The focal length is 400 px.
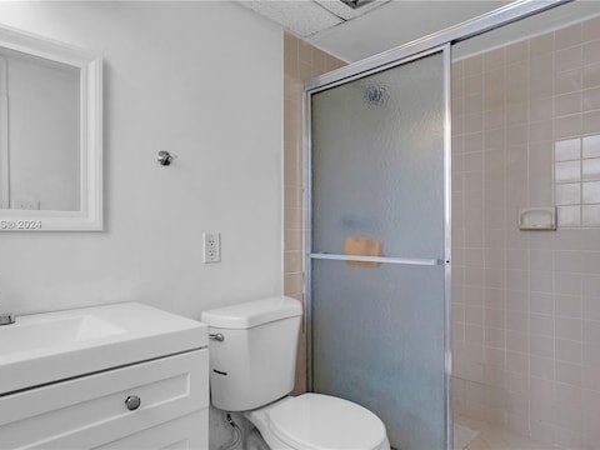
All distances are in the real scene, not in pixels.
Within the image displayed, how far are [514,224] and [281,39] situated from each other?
1.60 meters

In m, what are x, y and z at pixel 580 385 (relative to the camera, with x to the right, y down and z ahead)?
(1.41, 0.81, 2.07)

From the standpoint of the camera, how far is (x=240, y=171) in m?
1.77

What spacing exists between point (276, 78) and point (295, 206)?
2.11 feet

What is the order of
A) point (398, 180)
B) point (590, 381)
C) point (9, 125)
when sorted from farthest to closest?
1. point (590, 381)
2. point (398, 180)
3. point (9, 125)

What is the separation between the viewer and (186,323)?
1.06m

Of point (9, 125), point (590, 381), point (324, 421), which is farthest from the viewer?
point (590, 381)

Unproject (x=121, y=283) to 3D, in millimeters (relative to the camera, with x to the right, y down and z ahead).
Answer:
(-625, 204, 1358)

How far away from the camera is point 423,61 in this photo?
64.1 inches

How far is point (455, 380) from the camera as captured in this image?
8.17 ft

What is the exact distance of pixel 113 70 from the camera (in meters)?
1.34

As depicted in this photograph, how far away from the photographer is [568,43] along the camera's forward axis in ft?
6.92

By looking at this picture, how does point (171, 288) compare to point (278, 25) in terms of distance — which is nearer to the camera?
point (171, 288)

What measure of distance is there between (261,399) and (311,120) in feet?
4.48

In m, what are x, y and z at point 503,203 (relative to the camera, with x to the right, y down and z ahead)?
(1.15, -0.12, 2.30)

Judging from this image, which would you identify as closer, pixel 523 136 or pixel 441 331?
pixel 441 331

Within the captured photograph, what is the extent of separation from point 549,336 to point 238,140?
1.91 metres

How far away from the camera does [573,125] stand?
6.84 feet

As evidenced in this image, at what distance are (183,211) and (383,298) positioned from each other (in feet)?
3.06

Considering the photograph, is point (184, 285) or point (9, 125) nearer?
point (9, 125)

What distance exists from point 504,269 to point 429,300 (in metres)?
0.95

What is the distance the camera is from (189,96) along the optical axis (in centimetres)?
157

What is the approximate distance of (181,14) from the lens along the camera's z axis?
155 cm
